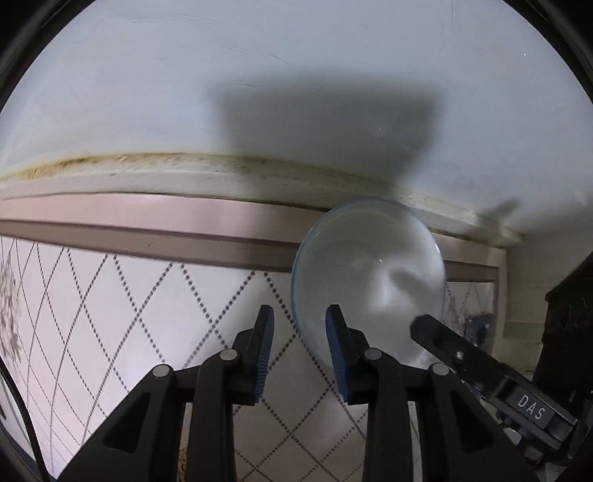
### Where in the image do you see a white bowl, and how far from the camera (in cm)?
368,281, 20.5 centimeters

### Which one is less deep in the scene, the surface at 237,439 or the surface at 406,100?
The surface at 406,100

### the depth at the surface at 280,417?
17.6 centimeters

